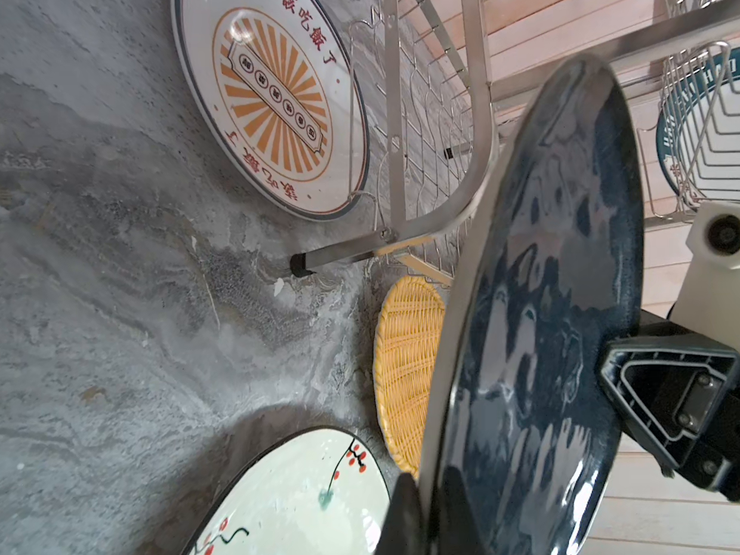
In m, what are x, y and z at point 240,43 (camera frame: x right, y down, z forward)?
(-0.083, -0.145, 0.278)

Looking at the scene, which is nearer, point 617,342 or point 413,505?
point 413,505

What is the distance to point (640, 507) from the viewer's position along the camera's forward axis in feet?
2.28

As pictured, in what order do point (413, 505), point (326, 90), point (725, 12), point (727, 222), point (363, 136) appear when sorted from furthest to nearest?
1. point (363, 136)
2. point (326, 90)
3. point (727, 222)
4. point (725, 12)
5. point (413, 505)

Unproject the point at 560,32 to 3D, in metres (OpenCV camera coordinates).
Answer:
(0.317, -0.380, 0.614)

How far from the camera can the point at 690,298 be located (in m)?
0.21

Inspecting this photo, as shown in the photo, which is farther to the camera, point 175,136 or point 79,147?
point 175,136

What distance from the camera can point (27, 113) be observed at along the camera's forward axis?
0.18 meters

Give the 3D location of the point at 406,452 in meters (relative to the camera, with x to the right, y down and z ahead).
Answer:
(0.034, 0.142, 0.352)

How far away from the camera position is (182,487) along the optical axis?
0.21 m

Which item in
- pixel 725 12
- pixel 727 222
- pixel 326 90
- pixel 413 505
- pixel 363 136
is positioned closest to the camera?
pixel 413 505

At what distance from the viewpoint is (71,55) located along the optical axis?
19.6 cm

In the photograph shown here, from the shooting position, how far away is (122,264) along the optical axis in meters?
0.20

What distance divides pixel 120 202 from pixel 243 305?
80 mm

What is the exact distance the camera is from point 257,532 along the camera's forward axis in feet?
0.76

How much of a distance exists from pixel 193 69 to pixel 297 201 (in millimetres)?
92

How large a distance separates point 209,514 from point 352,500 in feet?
0.41

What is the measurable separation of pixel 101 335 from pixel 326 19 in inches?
11.08

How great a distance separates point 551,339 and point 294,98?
26.4cm

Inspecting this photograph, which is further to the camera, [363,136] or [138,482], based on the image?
[363,136]

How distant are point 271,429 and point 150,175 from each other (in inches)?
5.86

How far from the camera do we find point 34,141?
0.594ft

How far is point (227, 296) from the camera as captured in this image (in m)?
0.24
